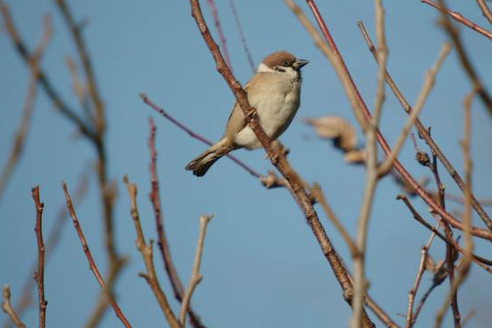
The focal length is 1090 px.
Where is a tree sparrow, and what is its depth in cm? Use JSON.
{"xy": [267, 104], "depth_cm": 87.9}
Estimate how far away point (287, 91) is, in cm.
88.9
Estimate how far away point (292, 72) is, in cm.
90.9
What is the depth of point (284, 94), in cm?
88.6
